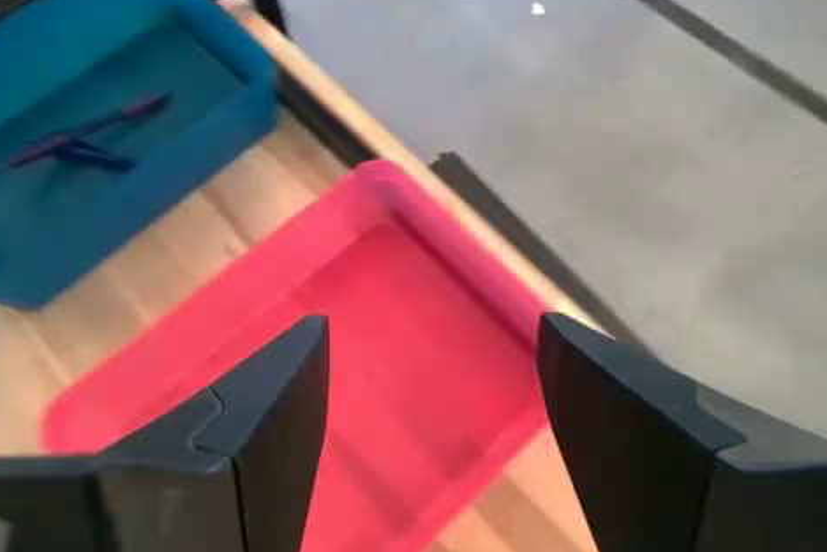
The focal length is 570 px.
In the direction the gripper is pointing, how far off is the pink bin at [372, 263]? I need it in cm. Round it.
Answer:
28 centimetres
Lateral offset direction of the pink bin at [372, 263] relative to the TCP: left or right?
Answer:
left
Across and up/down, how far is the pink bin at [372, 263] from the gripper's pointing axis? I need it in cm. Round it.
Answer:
left: 2 centimetres and down: 10 centimetres
